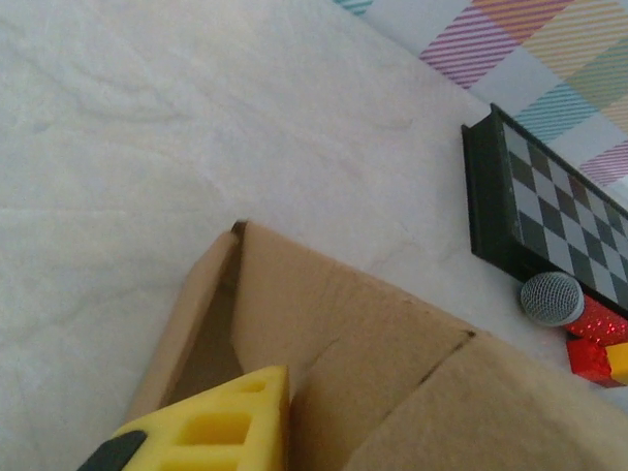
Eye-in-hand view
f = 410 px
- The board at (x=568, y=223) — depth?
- Approx. 43.1 cm.
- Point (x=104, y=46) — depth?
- Approx. 24.9 cm.
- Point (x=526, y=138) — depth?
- Approx. 46.0 cm.
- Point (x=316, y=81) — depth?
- Approx. 35.4 cm.
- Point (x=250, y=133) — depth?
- Approx. 28.7 cm.
